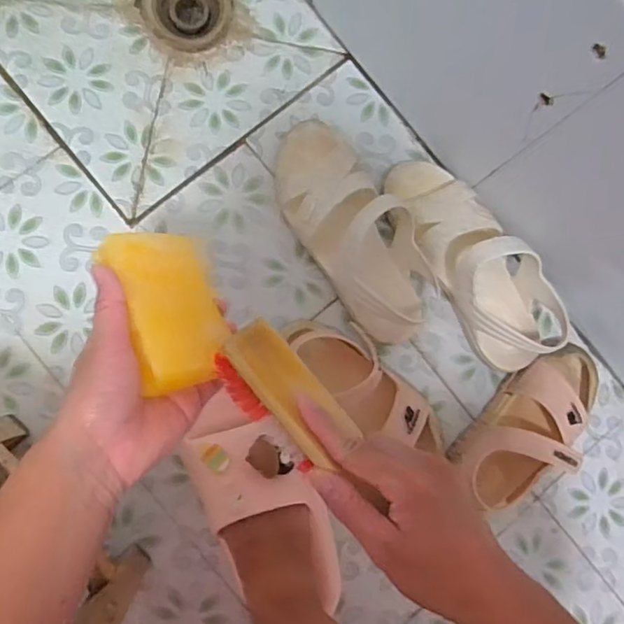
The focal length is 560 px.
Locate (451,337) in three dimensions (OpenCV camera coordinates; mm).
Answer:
(152, 28, 607)

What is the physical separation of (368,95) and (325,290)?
0.23 m

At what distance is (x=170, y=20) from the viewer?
62.5 centimetres

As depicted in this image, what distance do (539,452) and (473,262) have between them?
199 mm

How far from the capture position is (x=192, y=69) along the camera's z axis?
23.92 inches

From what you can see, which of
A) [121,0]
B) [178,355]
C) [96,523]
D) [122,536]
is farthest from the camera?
[121,0]

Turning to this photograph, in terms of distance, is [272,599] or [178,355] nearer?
[178,355]

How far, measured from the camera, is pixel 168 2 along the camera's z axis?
2.066 feet

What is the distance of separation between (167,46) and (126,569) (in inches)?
20.76

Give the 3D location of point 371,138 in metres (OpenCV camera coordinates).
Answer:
(0.065, -0.192, 0.618)

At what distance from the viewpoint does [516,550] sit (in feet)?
1.98

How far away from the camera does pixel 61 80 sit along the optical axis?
581 millimetres

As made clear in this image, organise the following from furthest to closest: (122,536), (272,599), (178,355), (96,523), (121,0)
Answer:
1. (121,0)
2. (122,536)
3. (272,599)
4. (178,355)
5. (96,523)

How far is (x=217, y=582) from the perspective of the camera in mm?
559

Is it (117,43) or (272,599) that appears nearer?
(272,599)

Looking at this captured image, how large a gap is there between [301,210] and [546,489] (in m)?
0.40

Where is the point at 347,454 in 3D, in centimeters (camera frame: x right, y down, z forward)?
(2.1, 8.3, 32.6)

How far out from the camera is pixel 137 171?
0.58 meters

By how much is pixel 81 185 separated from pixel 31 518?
0.39 meters

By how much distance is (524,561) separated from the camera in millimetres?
607

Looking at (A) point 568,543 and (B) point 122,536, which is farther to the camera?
(A) point 568,543

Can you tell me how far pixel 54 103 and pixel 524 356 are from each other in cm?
55.4

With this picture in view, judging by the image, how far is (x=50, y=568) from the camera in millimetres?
263
